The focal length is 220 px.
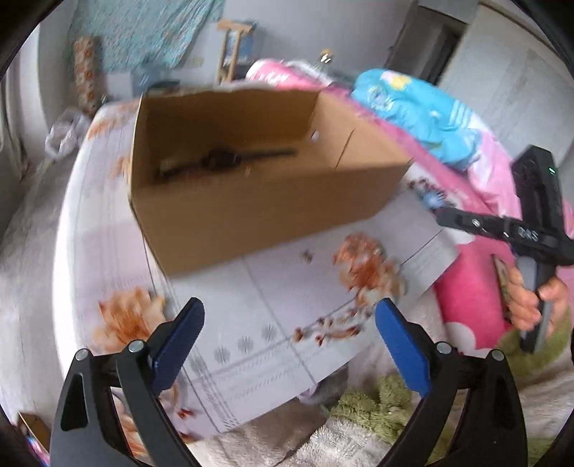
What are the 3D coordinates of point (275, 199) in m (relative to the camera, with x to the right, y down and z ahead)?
(-0.009, -0.033, 0.174)

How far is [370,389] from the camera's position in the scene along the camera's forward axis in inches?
9.00

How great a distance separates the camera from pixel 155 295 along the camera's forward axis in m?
0.186

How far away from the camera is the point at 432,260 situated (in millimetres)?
299

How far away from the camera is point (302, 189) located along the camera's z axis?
0.177m

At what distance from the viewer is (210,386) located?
0.153 m

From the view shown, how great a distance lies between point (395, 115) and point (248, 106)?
0.572m

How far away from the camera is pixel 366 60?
1800mm

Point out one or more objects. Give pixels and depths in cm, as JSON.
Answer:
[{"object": "flowered sheet", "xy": [287, 287], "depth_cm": 22.7}, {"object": "black watch", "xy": [224, 160], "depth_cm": 29.8}, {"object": "cardboard box", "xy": [258, 201], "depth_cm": 16.6}]

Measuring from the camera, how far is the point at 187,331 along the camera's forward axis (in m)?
0.089

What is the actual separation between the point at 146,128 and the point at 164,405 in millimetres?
320

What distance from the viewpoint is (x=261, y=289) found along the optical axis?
0.220 metres

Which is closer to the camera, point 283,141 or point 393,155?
point 393,155

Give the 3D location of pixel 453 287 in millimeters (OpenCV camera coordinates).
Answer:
(306, 84, 313)

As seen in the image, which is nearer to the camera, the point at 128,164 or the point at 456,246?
the point at 128,164

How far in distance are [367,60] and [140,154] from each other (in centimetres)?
282.1

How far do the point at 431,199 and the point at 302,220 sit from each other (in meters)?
0.319
